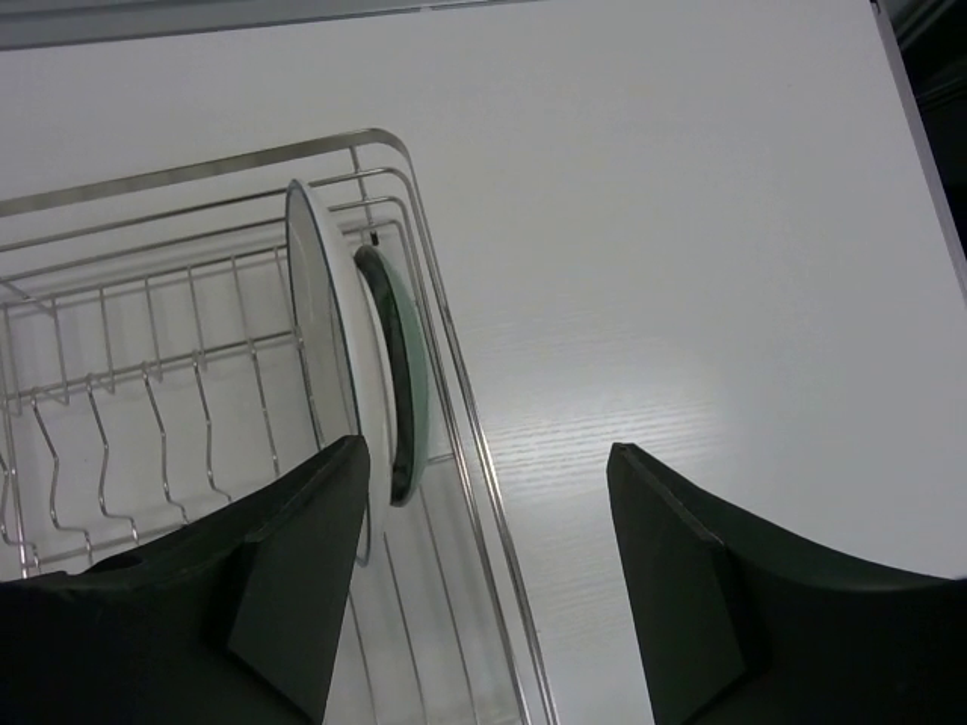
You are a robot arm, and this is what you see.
Along the approach vector, what's the offset from the TCP to the dish rack near (153, 391)?
Answer:
17.7 centimeters.
Lateral offset, tool tip to the dish rack near (153, 391)?
Answer:
Left by 23.2 centimeters.
